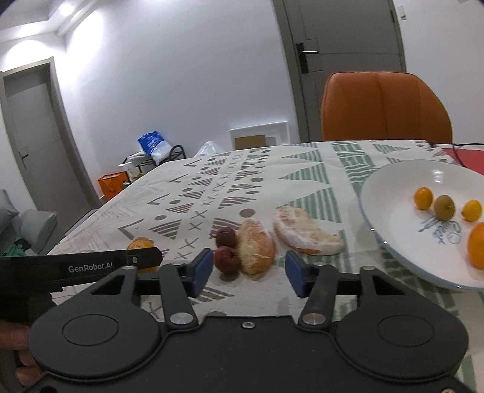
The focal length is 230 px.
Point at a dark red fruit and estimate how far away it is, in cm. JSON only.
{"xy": [226, 258], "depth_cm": 19.9}
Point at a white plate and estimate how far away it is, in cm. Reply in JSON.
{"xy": [429, 246], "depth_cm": 15.9}
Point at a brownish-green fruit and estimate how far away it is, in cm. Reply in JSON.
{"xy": [442, 212], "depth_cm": 17.0}
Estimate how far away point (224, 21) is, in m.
1.30
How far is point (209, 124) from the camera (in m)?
1.78
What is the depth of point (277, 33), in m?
1.28
